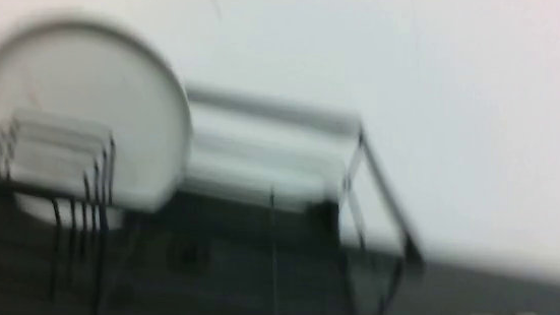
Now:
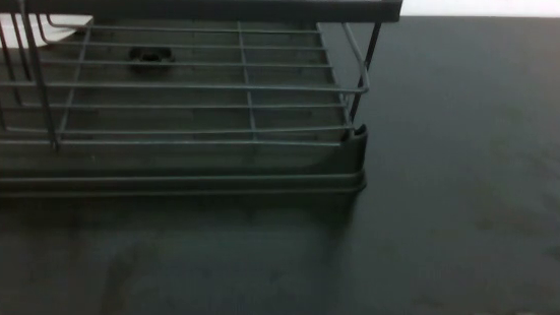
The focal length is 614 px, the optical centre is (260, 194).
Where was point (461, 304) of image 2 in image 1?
out of view
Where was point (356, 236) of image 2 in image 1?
out of view
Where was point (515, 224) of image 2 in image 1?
out of view
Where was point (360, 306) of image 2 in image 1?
out of view
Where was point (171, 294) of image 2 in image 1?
out of view
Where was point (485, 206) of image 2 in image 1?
out of view
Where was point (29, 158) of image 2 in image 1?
out of view
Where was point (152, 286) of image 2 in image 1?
out of view
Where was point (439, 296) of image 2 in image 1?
out of view
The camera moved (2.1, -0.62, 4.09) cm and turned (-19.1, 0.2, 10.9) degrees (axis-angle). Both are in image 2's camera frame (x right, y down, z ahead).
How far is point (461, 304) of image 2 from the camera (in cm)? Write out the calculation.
Same point in image 1: out of view, so can't triangulate
Estimated depth: about 36.2 cm
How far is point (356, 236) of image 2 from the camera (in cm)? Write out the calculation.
Same point in image 1: out of view, so can't triangulate
Estimated depth: about 39.1 cm
